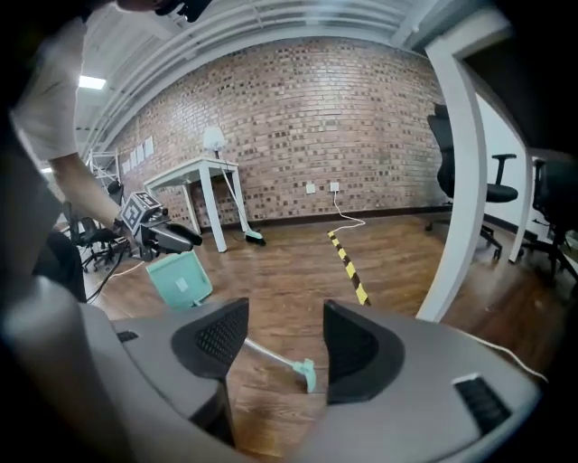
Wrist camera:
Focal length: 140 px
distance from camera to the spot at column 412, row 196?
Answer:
Somewhere near 1247 mm.
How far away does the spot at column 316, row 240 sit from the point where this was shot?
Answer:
Depth: 1030 mm.
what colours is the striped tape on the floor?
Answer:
yellow and black
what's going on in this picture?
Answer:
a gripper's jaws face a wooden floor in a brick-walled room, with cleaning tools, a white table and office chairs around, and a person on the left holding another gripper.
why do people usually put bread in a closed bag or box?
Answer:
it keeps the bread from drying out and going stale too fast.
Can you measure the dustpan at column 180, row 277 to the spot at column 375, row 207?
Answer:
About 1706 mm, straight-line.
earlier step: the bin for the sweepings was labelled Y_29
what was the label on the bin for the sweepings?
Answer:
the bin was labelled Y_29.
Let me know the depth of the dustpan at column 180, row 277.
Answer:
Approximately 436 mm.
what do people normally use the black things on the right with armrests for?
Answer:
sitting on
